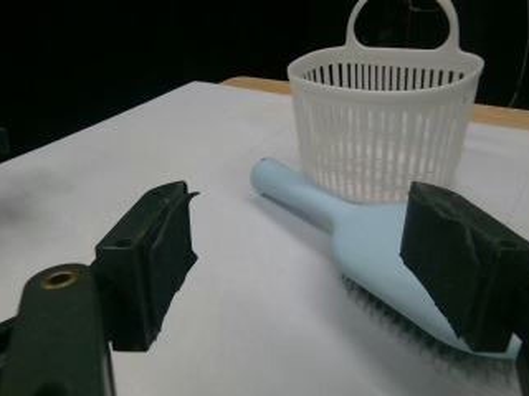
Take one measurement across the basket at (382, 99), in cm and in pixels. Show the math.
Physical span: about 12.0 cm
Edge pixels: (293, 101), (471, 101)
Apparent span = 471 - 293 = 178 px
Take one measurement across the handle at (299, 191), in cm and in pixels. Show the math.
Physical span: about 2.3 cm
Edge pixels: (291, 207), (306, 179)
Apparent span = sqrt((306 - 291)^2 + (207 - 179)^2) = 32 px
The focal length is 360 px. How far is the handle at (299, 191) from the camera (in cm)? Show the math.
Distance from the camera = focal length * physical span / apparent span = 360 * 2.3 / 32 = 25.9 cm
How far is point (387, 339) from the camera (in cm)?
18.4
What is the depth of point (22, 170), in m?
0.415
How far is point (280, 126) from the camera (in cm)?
42.1
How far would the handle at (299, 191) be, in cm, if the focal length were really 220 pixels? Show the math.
Distance from the camera = focal length * physical span / apparent span = 220 * 2.3 / 32 = 15.8 cm
